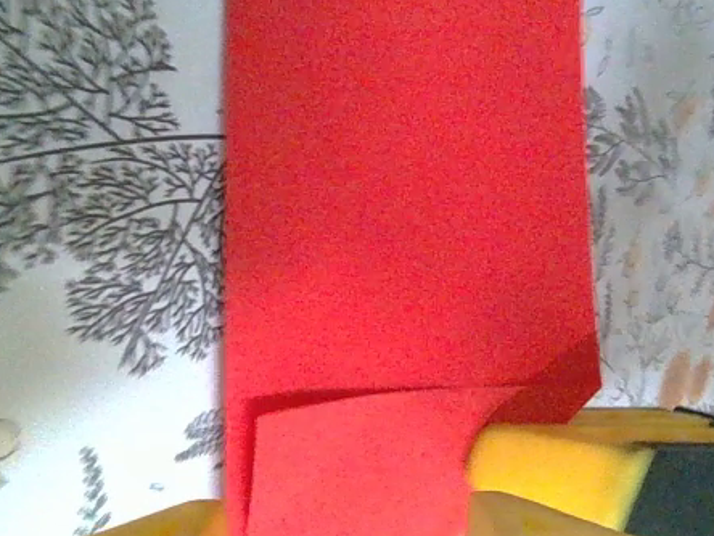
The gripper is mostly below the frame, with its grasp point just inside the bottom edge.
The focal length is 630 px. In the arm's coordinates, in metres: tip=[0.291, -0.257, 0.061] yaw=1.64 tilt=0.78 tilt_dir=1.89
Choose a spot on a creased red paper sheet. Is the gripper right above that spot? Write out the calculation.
Creased red paper sheet: pixel (410, 211)
Where the gripper would land: (188, 425)
Gap right in the image ≈ 0.057 m
Gap up in the image ≈ 0.038 m
Image right, in the arm's axes = (cos(yaw), sin(yaw)) = (cos(1.64), sin(1.64)) = (-0.069, 0.998)
Image up, in the arm's axes = (-sin(yaw), cos(yaw)) = (-0.998, -0.069)
Move = gap right × image right + gap up × image up = 0.057 × (-0.069, 0.998) + 0.038 × (-0.998, -0.069) = (-0.042, 0.054) m
Goal = tip + move = (0.291, -0.257) + (-0.042, 0.054) = (0.249, -0.203) m
Length of the move = √((-0.042)² + 0.054²) = 0.068 m
Lined up (within 0.02 m)? 0.068 ≥ 0.02, so no
